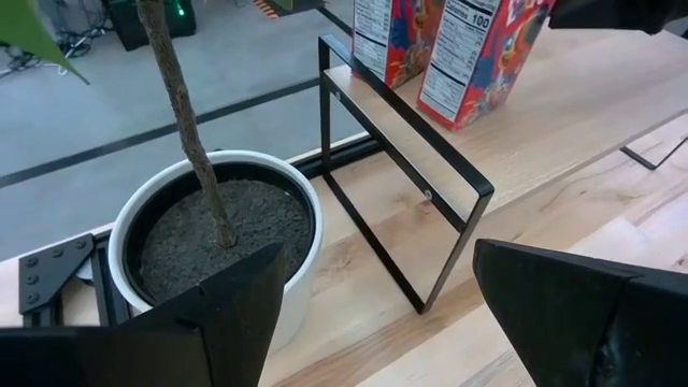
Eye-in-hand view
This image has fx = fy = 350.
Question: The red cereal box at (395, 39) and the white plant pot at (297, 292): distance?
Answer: About 8.0 inches.

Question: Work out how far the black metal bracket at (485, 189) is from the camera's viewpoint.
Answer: 7.7 inches.

